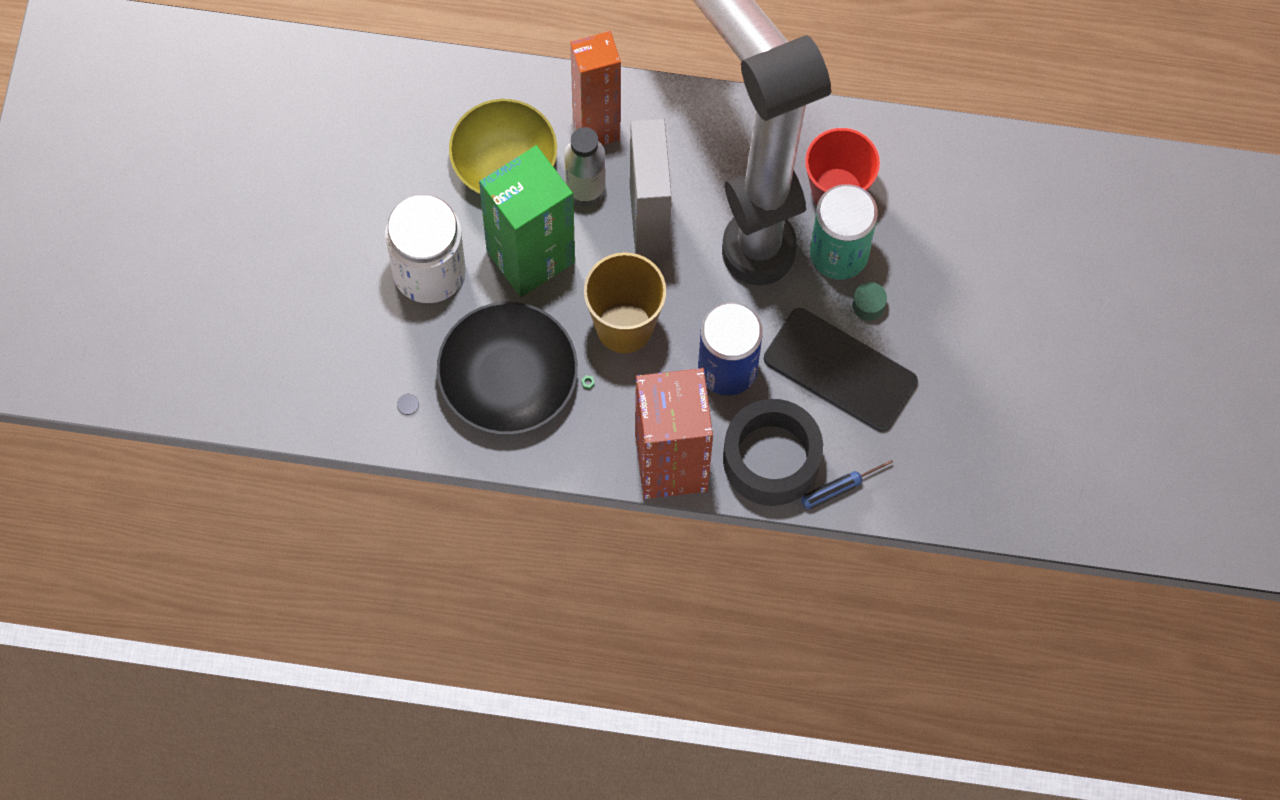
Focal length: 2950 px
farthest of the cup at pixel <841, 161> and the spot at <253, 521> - The spot at <253, 521>
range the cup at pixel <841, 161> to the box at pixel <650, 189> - 0.29m
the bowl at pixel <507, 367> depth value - 3.25m
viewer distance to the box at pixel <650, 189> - 3.13m
